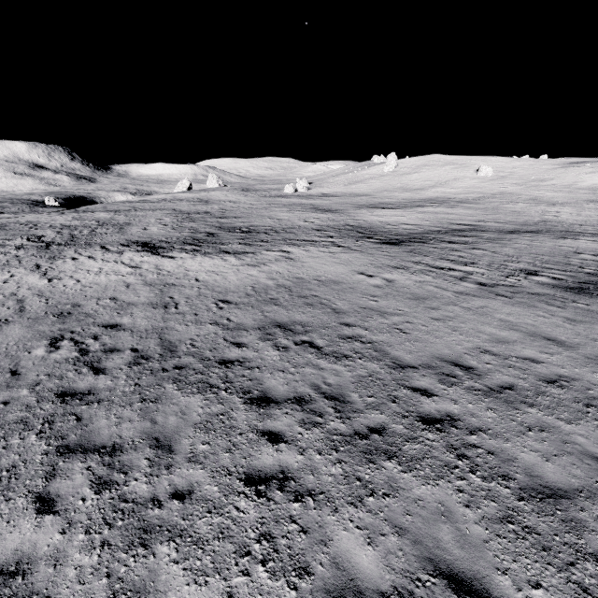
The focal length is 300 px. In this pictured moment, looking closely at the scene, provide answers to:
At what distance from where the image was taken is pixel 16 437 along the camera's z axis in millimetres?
6582

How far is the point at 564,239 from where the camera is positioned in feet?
84.9

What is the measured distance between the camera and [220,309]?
12.8 m

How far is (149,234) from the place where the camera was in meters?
29.5

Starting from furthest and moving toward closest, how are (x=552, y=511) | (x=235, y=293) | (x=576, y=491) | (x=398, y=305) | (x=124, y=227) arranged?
(x=124, y=227) → (x=235, y=293) → (x=398, y=305) → (x=576, y=491) → (x=552, y=511)

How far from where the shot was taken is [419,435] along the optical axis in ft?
21.5

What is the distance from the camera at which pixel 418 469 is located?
582 centimetres

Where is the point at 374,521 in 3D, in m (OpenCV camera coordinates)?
(1.24, 3.69, 4.95)

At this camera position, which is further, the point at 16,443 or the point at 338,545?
the point at 16,443

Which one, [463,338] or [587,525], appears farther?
[463,338]

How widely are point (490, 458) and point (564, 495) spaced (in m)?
1.17

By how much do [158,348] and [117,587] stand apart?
21.8 ft

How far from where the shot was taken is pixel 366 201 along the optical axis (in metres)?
55.3

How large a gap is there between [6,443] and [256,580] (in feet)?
20.3

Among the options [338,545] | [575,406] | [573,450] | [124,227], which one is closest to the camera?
[338,545]

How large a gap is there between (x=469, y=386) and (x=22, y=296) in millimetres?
19018

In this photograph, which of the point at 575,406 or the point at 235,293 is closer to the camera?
the point at 575,406

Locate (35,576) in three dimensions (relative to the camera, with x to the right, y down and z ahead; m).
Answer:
(-3.79, 3.99, 4.29)

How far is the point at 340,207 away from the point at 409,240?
24.2m

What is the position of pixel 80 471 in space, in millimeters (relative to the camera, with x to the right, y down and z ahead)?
(-4247, 3356, 5820)

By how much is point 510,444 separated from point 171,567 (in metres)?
6.71

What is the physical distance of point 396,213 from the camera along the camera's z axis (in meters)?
41.2

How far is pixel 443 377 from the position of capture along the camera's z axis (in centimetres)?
842
